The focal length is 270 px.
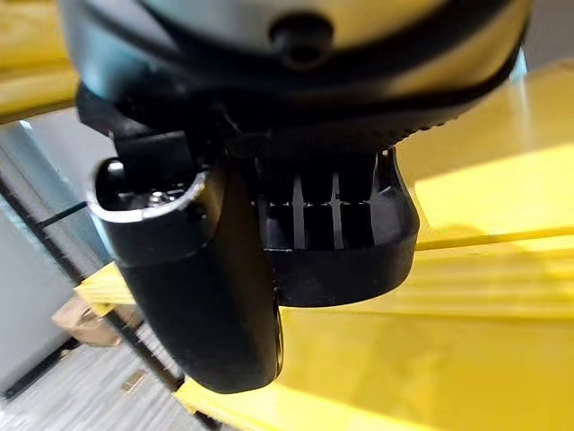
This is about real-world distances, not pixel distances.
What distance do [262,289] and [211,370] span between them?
1.05 inches

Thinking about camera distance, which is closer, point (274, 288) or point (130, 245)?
point (130, 245)

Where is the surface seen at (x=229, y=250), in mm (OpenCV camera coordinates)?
(-13, 6, 61)

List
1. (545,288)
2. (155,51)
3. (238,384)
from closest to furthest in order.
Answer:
(155,51), (238,384), (545,288)

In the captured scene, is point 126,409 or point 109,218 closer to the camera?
point 109,218

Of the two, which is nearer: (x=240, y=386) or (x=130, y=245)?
(x=130, y=245)

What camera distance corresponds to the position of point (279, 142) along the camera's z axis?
0.200 feet

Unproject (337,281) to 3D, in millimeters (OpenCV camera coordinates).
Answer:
(18, 20, 93)

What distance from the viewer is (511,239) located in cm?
14.0

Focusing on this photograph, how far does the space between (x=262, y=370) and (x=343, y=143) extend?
0.215 feet

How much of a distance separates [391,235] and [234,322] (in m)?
0.061

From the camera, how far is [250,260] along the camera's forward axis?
0.068 meters

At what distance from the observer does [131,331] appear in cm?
66.8

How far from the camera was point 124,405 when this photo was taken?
1.064 m

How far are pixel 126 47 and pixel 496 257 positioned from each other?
0.167m

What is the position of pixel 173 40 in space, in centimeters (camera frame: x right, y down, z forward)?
(-1.8, -2.9, 4.3)

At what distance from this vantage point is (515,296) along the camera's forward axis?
13.9 centimetres

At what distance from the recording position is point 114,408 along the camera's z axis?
1.077 m

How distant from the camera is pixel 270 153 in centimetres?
6.6

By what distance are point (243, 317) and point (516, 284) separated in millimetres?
145

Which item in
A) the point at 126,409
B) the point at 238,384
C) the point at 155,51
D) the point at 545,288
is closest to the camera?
the point at 155,51

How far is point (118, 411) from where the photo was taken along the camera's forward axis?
1046mm
